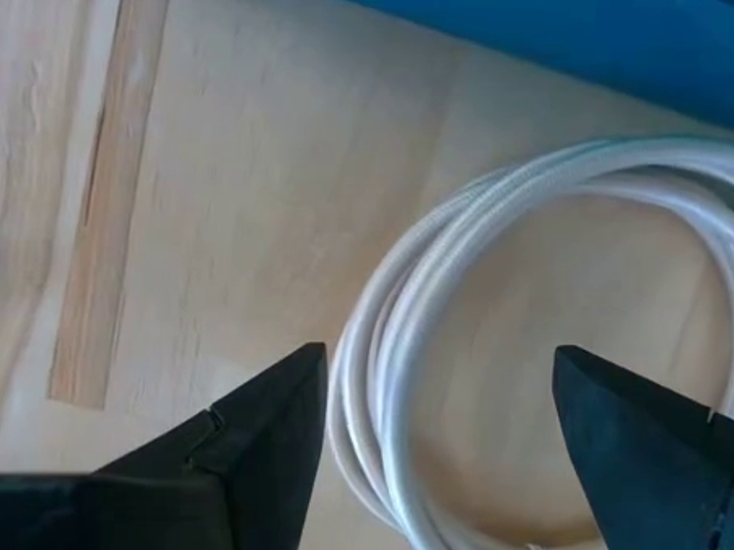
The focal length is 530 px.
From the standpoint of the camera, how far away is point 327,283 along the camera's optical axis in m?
0.160

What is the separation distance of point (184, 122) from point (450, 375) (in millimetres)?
108

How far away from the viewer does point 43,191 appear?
0.494ft

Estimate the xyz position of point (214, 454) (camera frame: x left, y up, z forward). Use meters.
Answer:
(0.018, -0.021, 0.062)

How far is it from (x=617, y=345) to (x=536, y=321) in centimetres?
2.9

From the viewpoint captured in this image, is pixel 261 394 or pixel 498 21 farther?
pixel 498 21

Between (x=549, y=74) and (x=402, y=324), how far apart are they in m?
0.086

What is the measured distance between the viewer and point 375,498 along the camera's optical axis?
0.506 ft

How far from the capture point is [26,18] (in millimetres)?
143

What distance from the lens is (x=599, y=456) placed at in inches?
3.24

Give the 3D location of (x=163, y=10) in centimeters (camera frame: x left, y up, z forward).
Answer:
(5.5, 7.1, 14.4)

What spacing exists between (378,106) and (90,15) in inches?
3.17

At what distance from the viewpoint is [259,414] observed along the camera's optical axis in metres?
0.073

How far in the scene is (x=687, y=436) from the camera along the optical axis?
0.063 metres

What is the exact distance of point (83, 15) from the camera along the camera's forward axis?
0.471ft

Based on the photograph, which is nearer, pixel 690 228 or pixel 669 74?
pixel 669 74

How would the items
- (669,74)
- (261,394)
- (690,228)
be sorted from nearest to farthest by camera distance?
(261,394), (669,74), (690,228)

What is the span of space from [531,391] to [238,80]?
5.11 inches

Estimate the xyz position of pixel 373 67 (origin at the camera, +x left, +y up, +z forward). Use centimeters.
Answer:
(-0.2, 5.9, 15.0)

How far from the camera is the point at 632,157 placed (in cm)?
13.3

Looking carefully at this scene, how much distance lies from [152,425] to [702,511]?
0.492ft

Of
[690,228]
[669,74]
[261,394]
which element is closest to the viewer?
[261,394]
